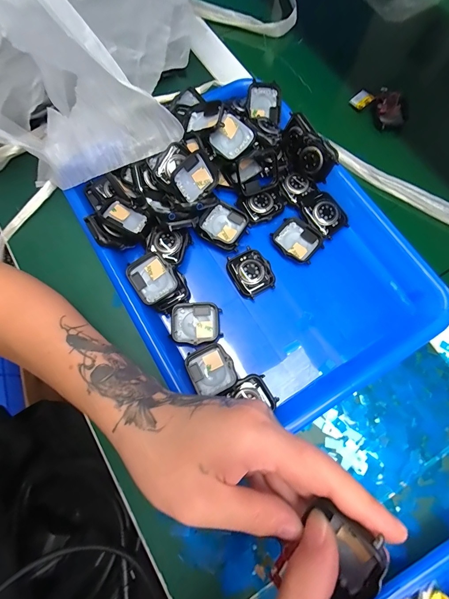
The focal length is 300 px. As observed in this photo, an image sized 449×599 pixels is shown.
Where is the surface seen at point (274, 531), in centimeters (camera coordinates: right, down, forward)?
(2.6, 11.9, 15.4)

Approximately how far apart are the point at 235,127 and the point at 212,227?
100mm

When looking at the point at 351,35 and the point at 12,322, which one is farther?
the point at 351,35

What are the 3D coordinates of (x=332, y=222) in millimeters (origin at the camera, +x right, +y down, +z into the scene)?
(107, -76, 298)

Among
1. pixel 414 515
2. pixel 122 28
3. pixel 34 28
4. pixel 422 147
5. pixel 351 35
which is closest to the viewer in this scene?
pixel 34 28

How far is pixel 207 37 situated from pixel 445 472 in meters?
0.521

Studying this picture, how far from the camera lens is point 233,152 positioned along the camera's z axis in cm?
29.1

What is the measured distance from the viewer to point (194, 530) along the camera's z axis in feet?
0.791

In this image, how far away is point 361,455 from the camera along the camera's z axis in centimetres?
25.5

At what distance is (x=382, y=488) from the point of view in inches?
9.72

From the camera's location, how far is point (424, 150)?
899 millimetres

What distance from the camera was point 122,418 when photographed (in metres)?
0.172

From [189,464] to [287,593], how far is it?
0.225 feet

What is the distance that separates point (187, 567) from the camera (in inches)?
9.15

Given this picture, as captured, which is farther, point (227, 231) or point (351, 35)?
point (351, 35)

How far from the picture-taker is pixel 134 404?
17.5cm

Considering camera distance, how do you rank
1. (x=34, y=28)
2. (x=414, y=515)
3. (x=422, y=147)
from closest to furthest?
(x=34, y=28)
(x=414, y=515)
(x=422, y=147)

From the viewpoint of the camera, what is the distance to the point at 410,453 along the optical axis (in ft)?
0.833

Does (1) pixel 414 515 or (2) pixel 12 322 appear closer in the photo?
(2) pixel 12 322

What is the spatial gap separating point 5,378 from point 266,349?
0.752 metres

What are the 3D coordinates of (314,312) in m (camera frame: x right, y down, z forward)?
(0.086, 0.012, 0.287)

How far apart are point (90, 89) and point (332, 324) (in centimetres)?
31.9

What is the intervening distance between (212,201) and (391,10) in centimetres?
64.8
